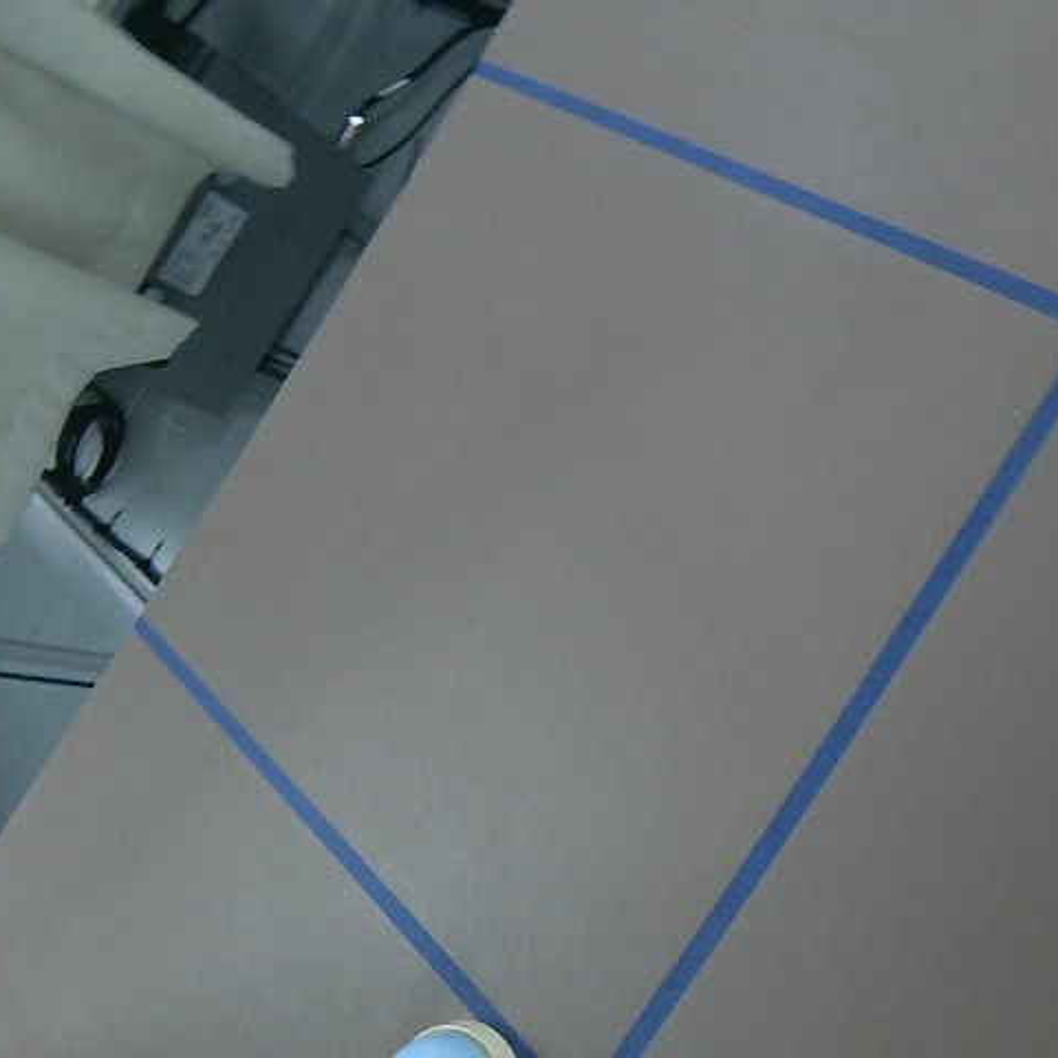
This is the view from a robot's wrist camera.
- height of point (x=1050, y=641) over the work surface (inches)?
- 0.0 inches
